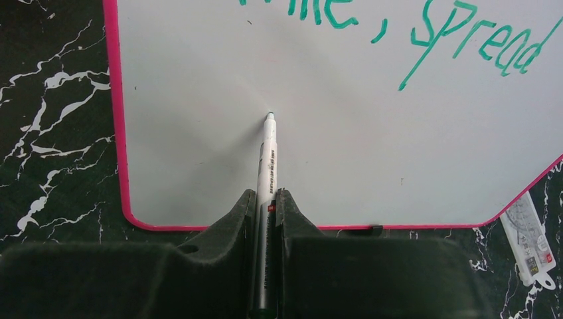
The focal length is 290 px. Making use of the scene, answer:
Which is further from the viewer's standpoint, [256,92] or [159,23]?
[256,92]

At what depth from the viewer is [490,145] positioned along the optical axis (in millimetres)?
263

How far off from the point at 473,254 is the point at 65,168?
1.594 ft

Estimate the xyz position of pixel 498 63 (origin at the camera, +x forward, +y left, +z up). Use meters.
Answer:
(0.204, -0.155, 0.071)

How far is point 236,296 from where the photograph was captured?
2.91 inches

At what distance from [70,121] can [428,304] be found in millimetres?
308

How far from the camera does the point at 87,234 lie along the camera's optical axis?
24.2 cm

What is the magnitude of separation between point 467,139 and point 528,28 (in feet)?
0.302

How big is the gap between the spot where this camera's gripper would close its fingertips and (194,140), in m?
0.074

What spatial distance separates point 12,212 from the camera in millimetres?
228

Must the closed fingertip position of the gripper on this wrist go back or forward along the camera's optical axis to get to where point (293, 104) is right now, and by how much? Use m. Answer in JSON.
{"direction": "forward", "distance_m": 0.042}

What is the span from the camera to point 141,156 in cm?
19.0

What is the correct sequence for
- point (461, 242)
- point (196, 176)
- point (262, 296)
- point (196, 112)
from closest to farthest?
point (262, 296) < point (196, 112) < point (196, 176) < point (461, 242)

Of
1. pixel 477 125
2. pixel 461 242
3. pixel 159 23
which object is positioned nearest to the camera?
pixel 159 23

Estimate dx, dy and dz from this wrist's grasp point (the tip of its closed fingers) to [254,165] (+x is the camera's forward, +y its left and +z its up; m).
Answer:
(0.069, 0.013, 0.016)

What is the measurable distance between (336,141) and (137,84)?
0.139 metres

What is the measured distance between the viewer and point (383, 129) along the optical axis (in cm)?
22.2

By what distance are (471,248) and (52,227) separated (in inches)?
18.90

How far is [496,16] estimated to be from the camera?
17.9 centimetres

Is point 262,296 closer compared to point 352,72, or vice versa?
point 262,296

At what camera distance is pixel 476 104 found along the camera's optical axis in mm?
224

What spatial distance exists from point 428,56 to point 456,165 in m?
0.131

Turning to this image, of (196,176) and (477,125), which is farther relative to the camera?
(477,125)

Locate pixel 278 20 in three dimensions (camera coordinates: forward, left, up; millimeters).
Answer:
(155, 2, 77)

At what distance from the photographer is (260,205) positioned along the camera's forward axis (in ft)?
0.437

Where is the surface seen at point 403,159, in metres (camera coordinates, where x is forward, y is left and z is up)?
(0.250, -0.106, 0.003)

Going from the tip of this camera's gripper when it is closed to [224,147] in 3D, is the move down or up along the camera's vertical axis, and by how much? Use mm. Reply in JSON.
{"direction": "up", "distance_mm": 28}
